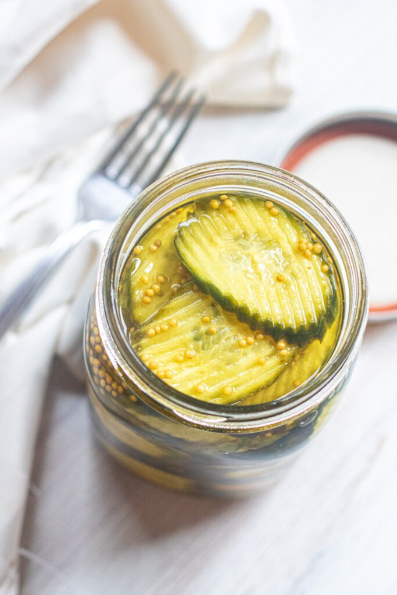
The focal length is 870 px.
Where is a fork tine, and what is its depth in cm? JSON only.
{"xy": [135, 124], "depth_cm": 36.6}
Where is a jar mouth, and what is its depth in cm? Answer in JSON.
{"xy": [183, 194], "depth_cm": 26.9}
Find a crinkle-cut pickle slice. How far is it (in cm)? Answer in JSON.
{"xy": [208, 350], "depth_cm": 25.1}
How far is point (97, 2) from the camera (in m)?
0.356
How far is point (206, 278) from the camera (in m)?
0.251
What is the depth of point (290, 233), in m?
0.265
